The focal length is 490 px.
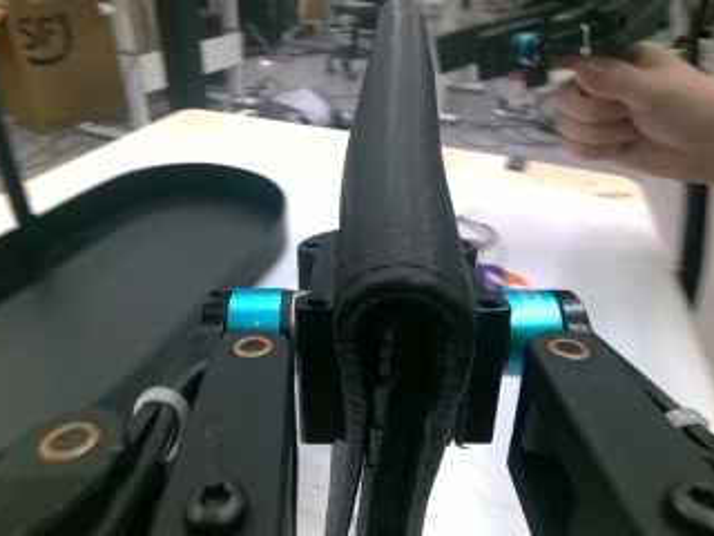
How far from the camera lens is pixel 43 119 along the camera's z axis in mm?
2145

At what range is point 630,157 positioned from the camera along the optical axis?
1.091 feet

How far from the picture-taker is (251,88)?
9.227 feet

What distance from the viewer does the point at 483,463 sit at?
22.3 centimetres

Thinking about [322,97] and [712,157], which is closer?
[712,157]

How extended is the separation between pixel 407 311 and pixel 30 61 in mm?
2568

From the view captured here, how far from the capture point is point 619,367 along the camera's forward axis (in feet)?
0.229

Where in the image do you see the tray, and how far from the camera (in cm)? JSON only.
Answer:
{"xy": [34, 291], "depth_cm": 30.5}

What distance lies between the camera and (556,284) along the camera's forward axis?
34.5 cm

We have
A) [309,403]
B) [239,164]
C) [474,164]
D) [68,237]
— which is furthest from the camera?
[474,164]

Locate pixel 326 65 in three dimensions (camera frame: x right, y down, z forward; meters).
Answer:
(-0.214, -1.412, 3.376)

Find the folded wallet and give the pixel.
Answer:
(398, 190)

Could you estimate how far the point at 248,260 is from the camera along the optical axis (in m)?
0.300

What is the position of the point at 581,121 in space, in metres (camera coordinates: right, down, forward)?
(0.149, -0.097, 0.327)

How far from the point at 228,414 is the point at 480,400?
0.041 metres

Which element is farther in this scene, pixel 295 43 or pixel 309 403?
pixel 295 43

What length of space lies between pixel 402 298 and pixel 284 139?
0.518 m

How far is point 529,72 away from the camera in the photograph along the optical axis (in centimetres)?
27.9

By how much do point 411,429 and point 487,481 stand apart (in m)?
0.165
